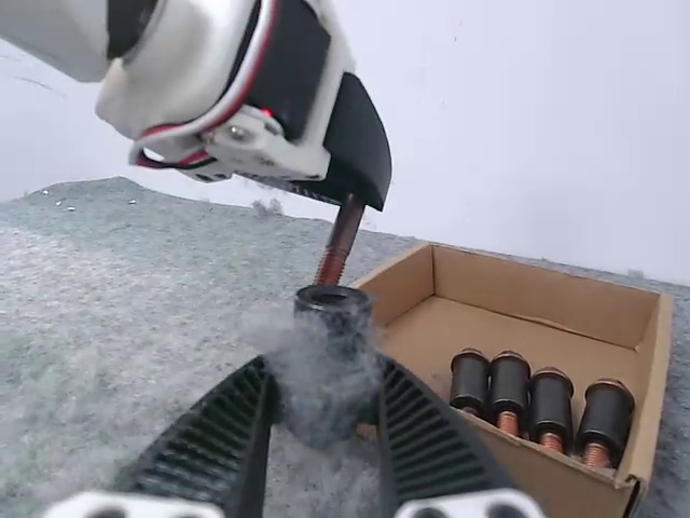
The distance of the point at column 167, row 478 from the black sleeve located at column 332, row 312 is about 5cm.
The camera sees the point at column 299, row 24 at a depth of 13cm.
Taking the point at column 167, row 478 as the reference, the point at column 410, row 239 is farther away by 38cm.
The estimated depth of the black sleeve located at column 332, row 312 from the camera is 11cm.
Taking depth into account, the point at column 606, row 448 and the point at column 189, row 498 are 18cm apart.
